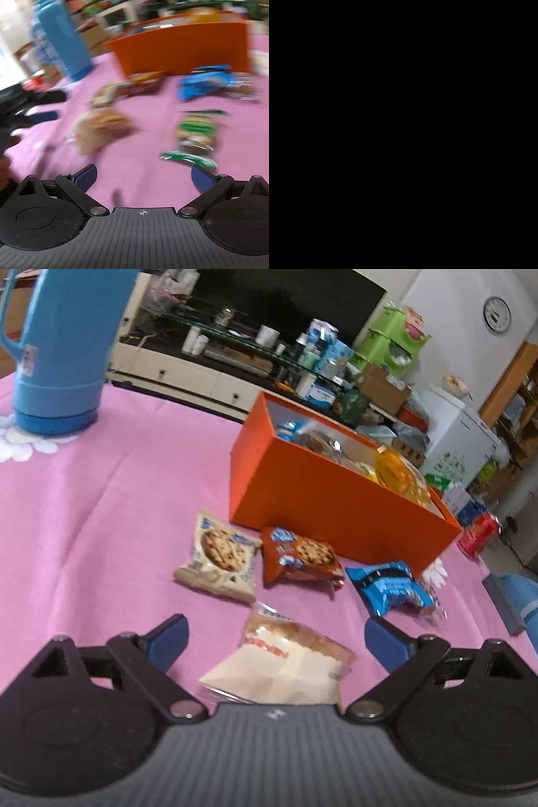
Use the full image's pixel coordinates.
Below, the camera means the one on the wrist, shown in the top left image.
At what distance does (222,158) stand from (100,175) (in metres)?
0.167

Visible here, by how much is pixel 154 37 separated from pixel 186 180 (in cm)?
25.0

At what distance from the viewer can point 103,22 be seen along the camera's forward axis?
5.114ft

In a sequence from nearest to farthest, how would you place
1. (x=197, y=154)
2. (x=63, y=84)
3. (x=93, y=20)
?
(x=197, y=154)
(x=63, y=84)
(x=93, y=20)

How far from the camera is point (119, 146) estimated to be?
0.790 feet

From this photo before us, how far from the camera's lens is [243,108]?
0.624 ft

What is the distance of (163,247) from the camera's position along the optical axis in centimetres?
3.9

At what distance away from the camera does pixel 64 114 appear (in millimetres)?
403

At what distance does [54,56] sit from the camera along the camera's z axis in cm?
44.2

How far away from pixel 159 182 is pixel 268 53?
432 mm

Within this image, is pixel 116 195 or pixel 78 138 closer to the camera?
pixel 116 195

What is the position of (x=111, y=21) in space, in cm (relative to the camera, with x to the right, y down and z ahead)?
(-30.8, -138.9, 153.0)

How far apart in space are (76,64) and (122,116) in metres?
0.396

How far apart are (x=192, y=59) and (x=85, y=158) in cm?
26.4

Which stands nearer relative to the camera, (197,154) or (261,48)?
(197,154)

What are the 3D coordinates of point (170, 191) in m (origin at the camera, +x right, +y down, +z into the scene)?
(0.039, 0.064, 0.163)

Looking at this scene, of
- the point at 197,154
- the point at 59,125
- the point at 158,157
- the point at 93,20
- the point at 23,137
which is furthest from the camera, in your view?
the point at 93,20

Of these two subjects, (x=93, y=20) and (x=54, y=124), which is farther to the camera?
(x=93, y=20)

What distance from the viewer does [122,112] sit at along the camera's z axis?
11.65 inches

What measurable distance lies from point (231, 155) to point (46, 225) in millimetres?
188

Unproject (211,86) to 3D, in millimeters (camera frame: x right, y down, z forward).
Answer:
(120, -77, 214)

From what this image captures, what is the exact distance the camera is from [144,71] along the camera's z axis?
322mm

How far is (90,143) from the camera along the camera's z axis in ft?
0.758
